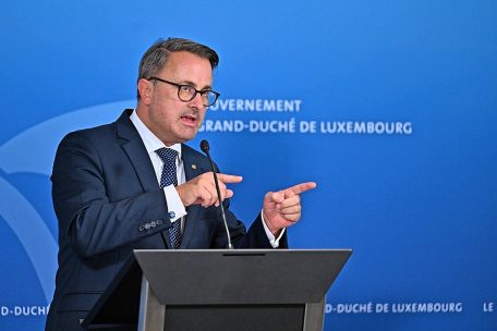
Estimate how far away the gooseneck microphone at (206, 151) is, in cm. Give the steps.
Opposite edges: (203, 139), (233, 247)
True span across the view: about 30.0 cm
Span in the image = sqrt((233 - 203)^2 + (247 - 139)^2) = 112 px
Focal length: about 1750 px
Depth = focal length * true span / span in the image = 1750 * 30.0 / 112 = 468.8 cm
